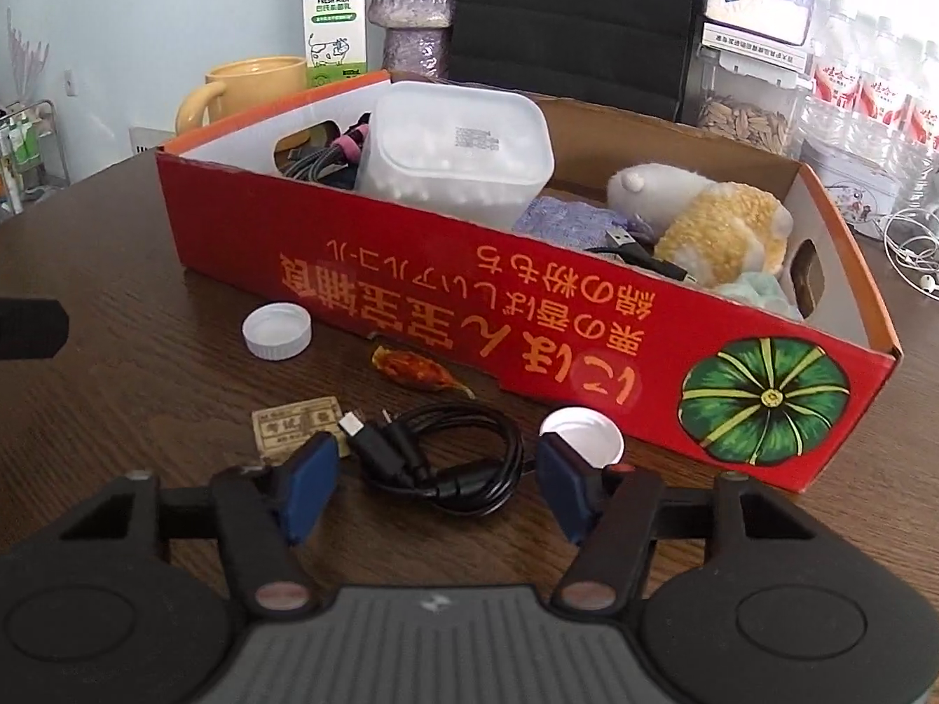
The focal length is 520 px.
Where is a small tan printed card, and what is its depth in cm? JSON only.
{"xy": [296, 425], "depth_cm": 16.9}
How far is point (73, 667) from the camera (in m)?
0.035
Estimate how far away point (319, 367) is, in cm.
20.9
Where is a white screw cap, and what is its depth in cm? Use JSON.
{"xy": [278, 330], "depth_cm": 21.3}
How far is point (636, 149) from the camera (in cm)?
33.0
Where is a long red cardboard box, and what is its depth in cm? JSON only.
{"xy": [505, 319], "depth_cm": 17.8}
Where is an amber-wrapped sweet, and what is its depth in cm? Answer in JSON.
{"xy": [415, 368], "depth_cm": 19.4}
